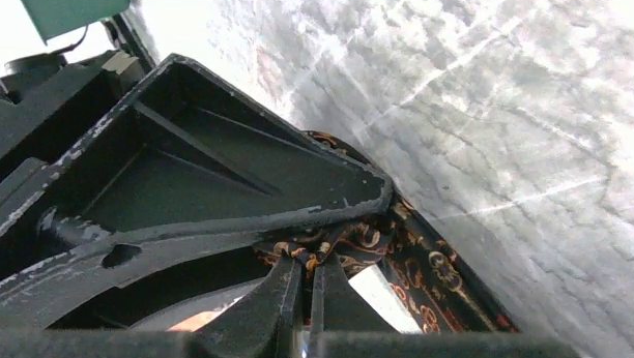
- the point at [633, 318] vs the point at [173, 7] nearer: the point at [633, 318]
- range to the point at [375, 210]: 137 millimeters
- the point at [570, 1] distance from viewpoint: 71 millimeters
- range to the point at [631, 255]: 80 millimeters
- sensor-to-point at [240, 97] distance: 144 millimeters
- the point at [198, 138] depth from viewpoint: 144 millimeters
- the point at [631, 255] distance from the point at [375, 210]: 70 millimeters
